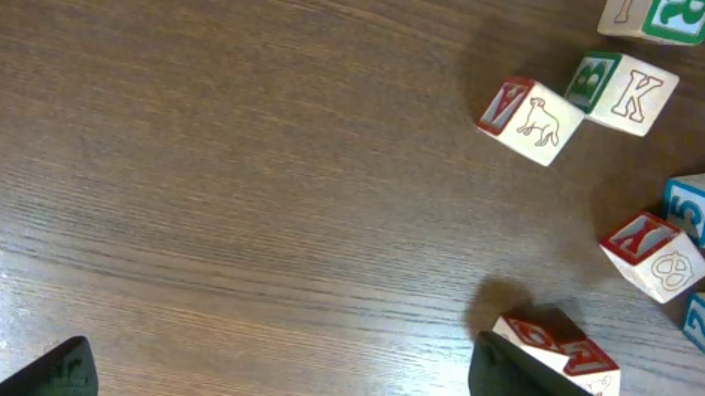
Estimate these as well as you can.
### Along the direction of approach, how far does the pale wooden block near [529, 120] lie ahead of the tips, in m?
0.143 meters

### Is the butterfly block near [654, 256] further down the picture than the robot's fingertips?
no

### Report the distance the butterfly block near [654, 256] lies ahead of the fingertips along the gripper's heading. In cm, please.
13.5 centimeters

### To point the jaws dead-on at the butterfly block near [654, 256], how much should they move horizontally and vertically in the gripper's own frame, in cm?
right by 18.8 centimeters, down by 6.7 centimeters

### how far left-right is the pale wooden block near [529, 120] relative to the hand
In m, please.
right by 0.112 meters

